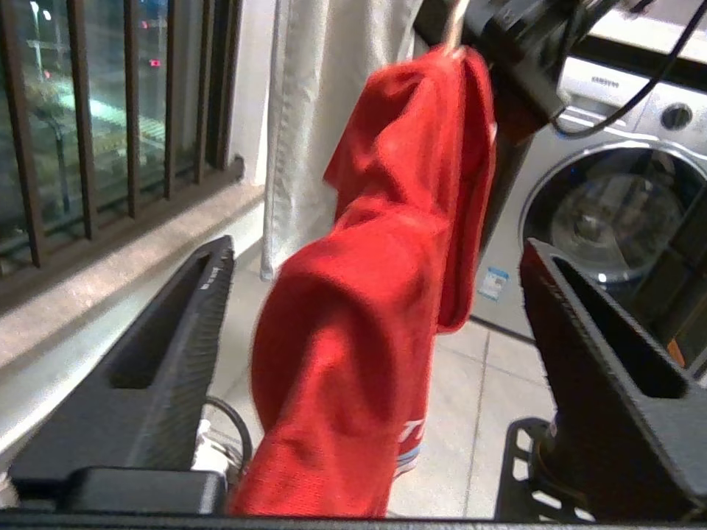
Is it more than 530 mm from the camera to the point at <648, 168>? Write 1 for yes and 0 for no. 1
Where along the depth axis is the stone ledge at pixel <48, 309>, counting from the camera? 837 mm.
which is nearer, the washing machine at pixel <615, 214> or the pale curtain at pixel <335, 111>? The pale curtain.
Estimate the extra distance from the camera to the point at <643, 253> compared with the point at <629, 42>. 225 mm.
